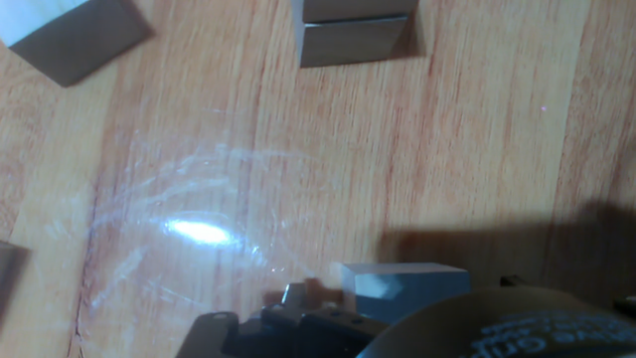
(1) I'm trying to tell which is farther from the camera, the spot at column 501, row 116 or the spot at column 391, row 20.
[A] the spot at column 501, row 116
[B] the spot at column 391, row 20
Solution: A
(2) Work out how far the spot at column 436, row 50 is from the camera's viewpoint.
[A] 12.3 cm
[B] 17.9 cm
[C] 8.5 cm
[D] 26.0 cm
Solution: D
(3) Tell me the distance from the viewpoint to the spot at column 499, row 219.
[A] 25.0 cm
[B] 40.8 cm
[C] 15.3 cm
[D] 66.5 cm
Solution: A
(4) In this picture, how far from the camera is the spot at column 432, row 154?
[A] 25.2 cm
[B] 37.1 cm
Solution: A
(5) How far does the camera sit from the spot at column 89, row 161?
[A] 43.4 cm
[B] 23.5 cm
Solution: B
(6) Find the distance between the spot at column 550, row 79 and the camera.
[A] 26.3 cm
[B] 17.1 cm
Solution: A
